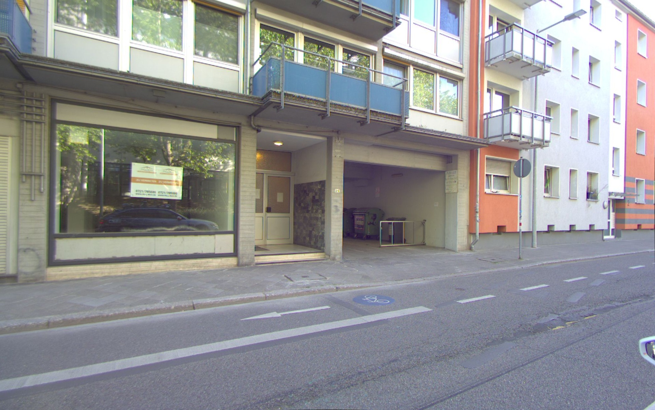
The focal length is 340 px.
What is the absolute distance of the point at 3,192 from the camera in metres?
6.09

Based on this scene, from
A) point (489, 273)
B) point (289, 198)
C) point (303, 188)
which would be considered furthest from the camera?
point (289, 198)

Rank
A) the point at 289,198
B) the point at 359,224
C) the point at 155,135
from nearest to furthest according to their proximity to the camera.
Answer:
the point at 155,135 < the point at 289,198 < the point at 359,224

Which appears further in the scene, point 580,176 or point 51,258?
point 580,176

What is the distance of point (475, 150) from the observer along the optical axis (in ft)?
40.0

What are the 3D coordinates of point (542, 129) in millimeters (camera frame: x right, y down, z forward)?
(8083, -2852, 12757)

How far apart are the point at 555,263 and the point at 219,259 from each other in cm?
961

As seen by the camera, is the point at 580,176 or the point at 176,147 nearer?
the point at 176,147

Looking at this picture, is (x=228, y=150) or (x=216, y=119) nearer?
(x=216, y=119)

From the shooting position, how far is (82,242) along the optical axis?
6.69 m

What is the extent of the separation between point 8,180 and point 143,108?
265cm

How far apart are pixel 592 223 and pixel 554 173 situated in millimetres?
4172

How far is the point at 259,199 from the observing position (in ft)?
36.1

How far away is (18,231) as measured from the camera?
6137 millimetres

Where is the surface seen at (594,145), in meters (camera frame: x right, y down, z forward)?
(13.49, -3.02, 17.12)

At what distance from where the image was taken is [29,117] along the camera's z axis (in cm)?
613

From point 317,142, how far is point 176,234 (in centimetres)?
465

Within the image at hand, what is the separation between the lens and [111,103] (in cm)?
693

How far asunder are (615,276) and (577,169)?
10.3 m

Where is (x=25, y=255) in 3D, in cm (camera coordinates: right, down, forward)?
(-560, 84, 617)

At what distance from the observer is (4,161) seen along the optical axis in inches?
239

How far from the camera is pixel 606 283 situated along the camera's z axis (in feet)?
23.9

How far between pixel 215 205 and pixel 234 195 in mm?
1921
